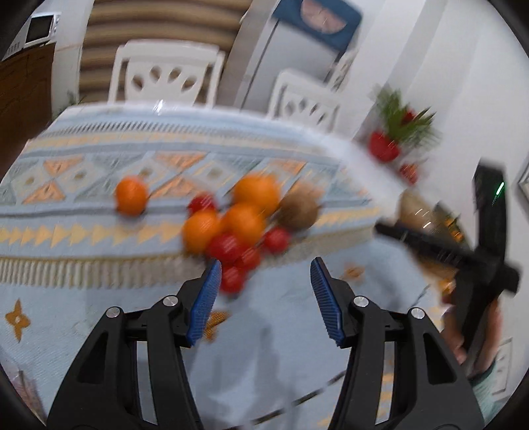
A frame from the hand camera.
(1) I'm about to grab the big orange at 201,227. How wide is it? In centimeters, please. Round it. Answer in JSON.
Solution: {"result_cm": 3}
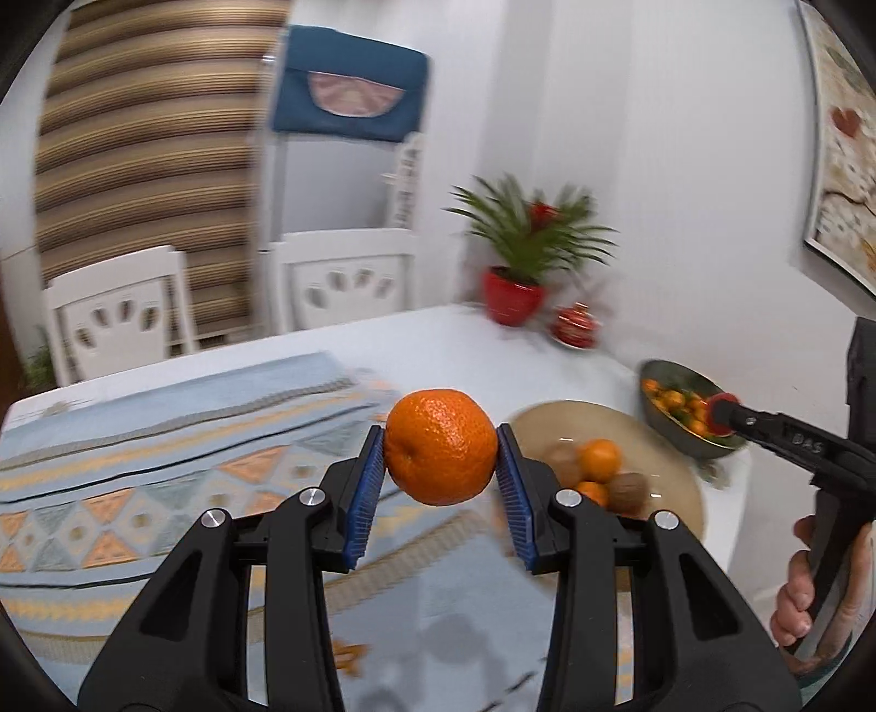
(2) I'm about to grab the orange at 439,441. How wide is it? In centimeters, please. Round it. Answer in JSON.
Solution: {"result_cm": 4}
